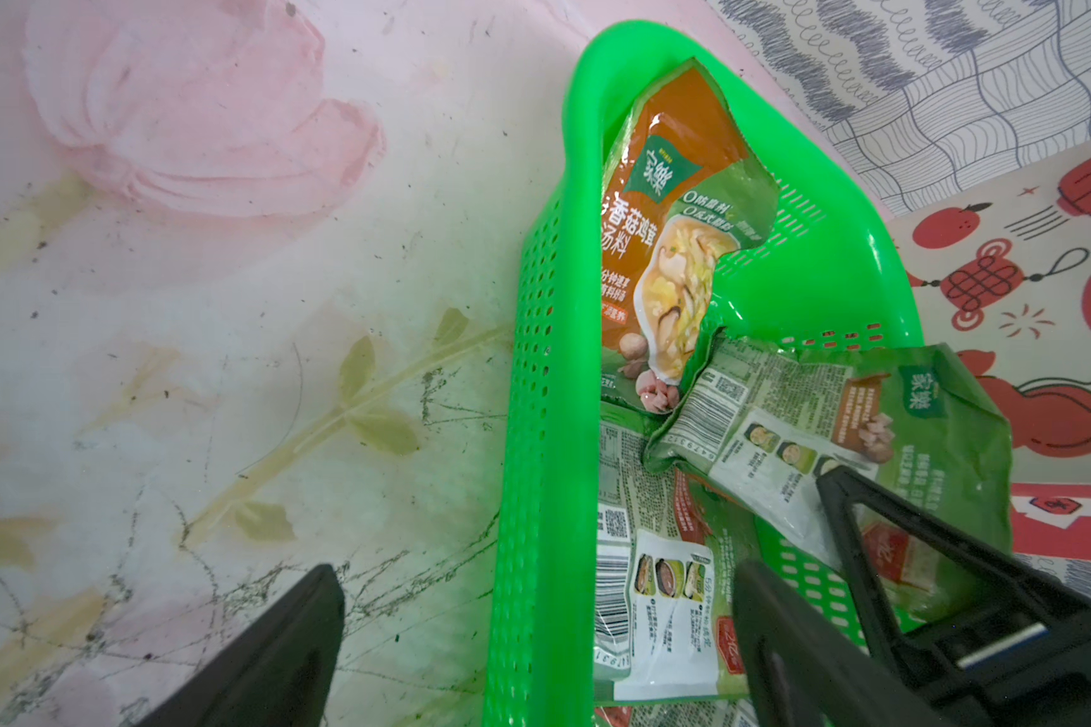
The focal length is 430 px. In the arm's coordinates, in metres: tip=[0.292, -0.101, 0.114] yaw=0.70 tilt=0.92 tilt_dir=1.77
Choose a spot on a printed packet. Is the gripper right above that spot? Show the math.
Printed packet: at (674, 535)
Where the gripper would land: (411, 543)
Offset right in the picture ≈ 0.129 m
Offset up in the picture ≈ -0.002 m
Picture right, in the arm's axes = (cos(yaw), sin(yaw)) = (cos(0.70), sin(0.70)) = (0.765, 0.644)
Picture up, in the arm's axes = (-sin(yaw), cos(yaw)) = (-0.644, 0.765)
Move = offset right × picture right + offset up × picture up = 0.129 × (0.765, 0.644) + (-0.002) × (-0.644, 0.765) = (0.100, 0.082) m
Goal = tip + move = (0.292, -0.101) + (0.100, 0.082) = (0.392, -0.019) m
Distance to move = √(0.100² + 0.082²) = 0.129 m
Lined up (within 0.02 m)? 0.129 ≥ 0.02, so no
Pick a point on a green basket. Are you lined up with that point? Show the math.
Green basket: at (826, 282)
Where the gripper would land: (411, 543)
Offset right in the picture ≈ 0.233 m
Offset up in the picture ≈ 0.137 m
Picture right, in the arm's axes = (cos(yaw), sin(yaw)) = (cos(0.70), sin(0.70)) = (0.765, 0.644)
Picture up, in the arm's axes = (-sin(yaw), cos(yaw)) = (-0.644, 0.765)
Move = offset right × picture right + offset up × picture up = 0.233 × (0.765, 0.644) + 0.137 × (-0.644, 0.765) = (0.090, 0.255) m
Goal = tip + move = (0.292, -0.101) + (0.090, 0.255) = (0.382, 0.154) m
Distance to move = √(0.090² + 0.255²) = 0.270 m
Lined up (within 0.02 m)? 0.270 ≥ 0.02, so no
